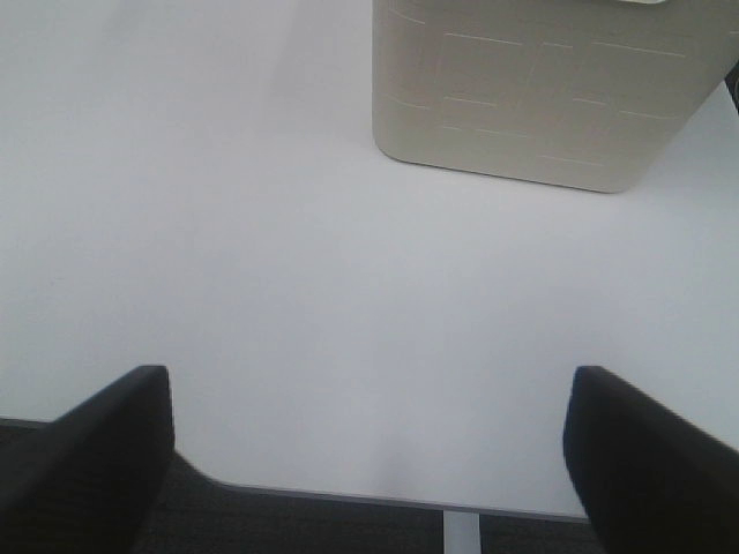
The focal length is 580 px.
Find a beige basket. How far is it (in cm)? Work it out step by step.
Location: (543, 94)
Edges: (372, 96), (708, 96)
Span in the image = 708 − 372 = 336 px
Actual span ≈ 20.6 cm
Depth = focal length × actual span ÷ span in the image = 580 × 20.6 ÷ 336 = 35.6 cm
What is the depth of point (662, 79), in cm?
34.0
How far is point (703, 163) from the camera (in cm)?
49.5
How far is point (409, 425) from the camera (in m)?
0.352
